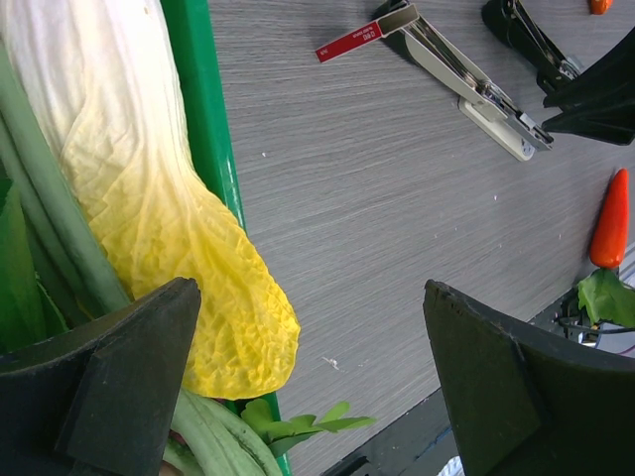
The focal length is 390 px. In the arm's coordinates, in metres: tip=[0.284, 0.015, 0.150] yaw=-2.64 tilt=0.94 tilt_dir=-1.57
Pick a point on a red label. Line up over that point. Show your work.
Red label: pixel (369, 32)
Spot straight below the gripper: (258, 271)
Gap right in the picture ≈ 0.095 m
Gap up in the picture ≈ 0.143 m
Picture right, in the arm's axes = (cos(yaw), sin(yaw)) = (cos(-2.64), sin(-2.64)) = (-0.877, -0.481)
Picture up, in the arm's axes = (-sin(yaw), cos(yaw)) = (0.481, -0.877)
Move = gap right · picture right + gap up · picture up = 0.095 · (-0.877, -0.481) + 0.143 · (0.481, -0.877) = (-0.015, -0.171) m
Goal = tip + move = (0.284, 0.015) + (-0.015, -0.171) = (0.269, -0.156) m
Length of the move = √((-0.015)² + (-0.171)²) = 0.172 m
Lined up already (within 0.02 m)? 0.172 ≥ 0.02, so no
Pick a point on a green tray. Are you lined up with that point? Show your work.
Green tray: pixel (189, 17)
Spot straight below the gripper: (258, 271)
Gap right in the picture ≈ -0.022 m
Gap up in the picture ≈ 0.122 m
Picture right, in the arm's axes = (cos(yaw), sin(yaw)) = (cos(-2.64), sin(-2.64)) = (-0.877, -0.481)
Picture up, in the arm's axes = (-sin(yaw), cos(yaw)) = (0.481, -0.877)
Move = gap right · picture right + gap up · picture up = -0.022 · (-0.877, -0.481) + 0.122 · (0.481, -0.877) = (0.078, -0.096) m
Goal = tip + move = (0.284, 0.015) + (0.078, -0.096) = (0.362, -0.081) m
Length of the move = √(0.078² + (-0.096)²) = 0.124 m
Lined up (within 0.02 m)? 0.124 ≥ 0.02, so no
